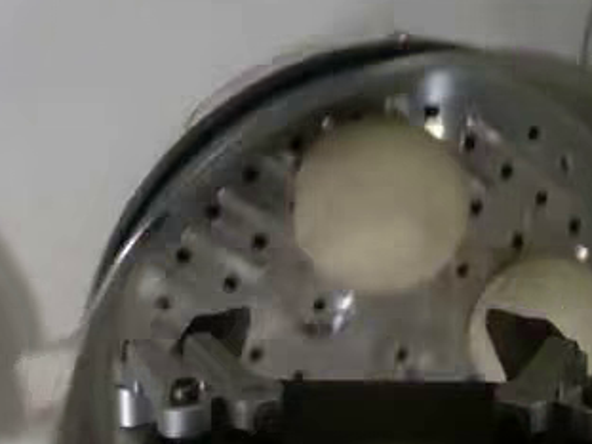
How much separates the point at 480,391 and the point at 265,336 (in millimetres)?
146

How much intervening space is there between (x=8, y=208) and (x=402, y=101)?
0.26m

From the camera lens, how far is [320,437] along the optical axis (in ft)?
0.48

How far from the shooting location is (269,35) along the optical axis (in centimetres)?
39.6

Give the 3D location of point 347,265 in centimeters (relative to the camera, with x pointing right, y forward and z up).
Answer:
(2.2, 26.7, -1.8)

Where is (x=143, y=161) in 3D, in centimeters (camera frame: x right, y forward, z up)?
(-9.7, 40.5, 4.0)

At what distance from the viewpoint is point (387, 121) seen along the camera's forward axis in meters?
0.27

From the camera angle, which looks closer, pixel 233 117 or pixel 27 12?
pixel 233 117

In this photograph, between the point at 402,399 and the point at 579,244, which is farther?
the point at 579,244

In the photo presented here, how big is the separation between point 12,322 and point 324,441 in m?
0.34

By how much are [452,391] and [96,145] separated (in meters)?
0.30

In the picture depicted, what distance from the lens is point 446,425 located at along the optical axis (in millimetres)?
150

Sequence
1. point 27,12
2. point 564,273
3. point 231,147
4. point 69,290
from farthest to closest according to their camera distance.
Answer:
point 69,290
point 27,12
point 564,273
point 231,147

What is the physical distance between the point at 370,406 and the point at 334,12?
30.2cm

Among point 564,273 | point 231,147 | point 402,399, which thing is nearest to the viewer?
point 402,399

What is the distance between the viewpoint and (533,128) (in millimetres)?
284

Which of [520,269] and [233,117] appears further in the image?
[520,269]

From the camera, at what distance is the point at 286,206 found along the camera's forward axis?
27.7 cm

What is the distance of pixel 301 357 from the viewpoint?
0.30 meters

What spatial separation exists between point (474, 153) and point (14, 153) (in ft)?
0.91

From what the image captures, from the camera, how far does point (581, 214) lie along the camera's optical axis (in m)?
0.30

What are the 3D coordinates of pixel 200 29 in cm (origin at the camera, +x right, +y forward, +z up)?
(-5.9, 38.9, 12.1)

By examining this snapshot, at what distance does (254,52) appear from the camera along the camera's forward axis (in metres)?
0.40
